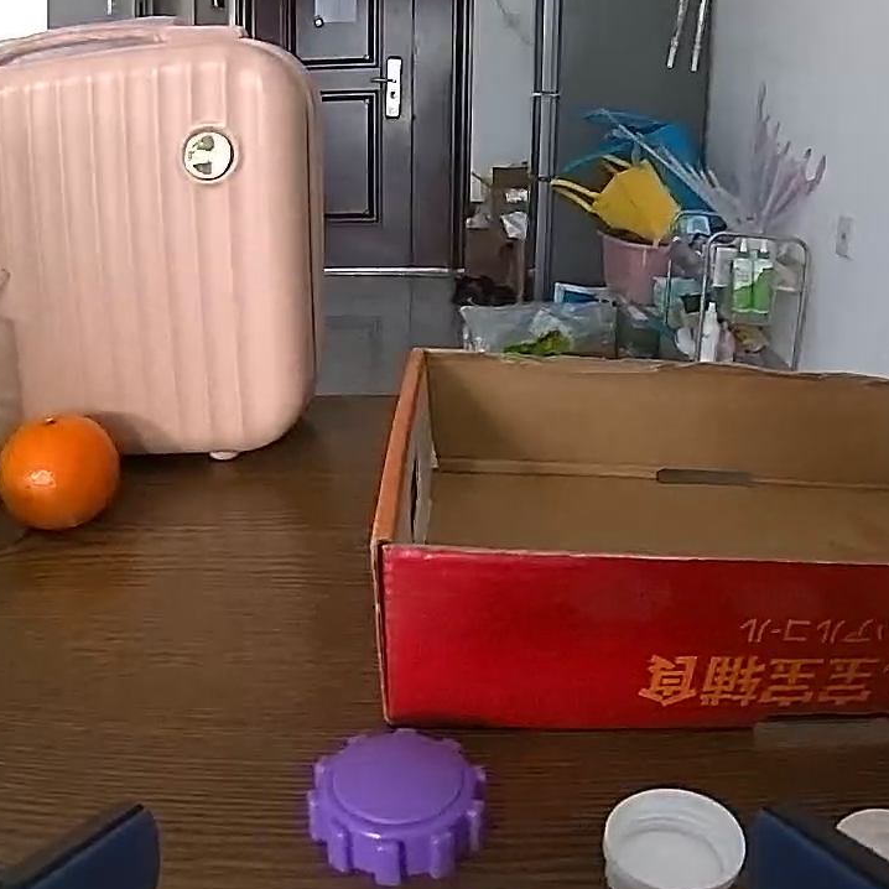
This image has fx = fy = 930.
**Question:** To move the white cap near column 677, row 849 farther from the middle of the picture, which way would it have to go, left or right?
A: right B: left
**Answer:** A

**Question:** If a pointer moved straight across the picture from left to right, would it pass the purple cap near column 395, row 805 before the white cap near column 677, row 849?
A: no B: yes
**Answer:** B

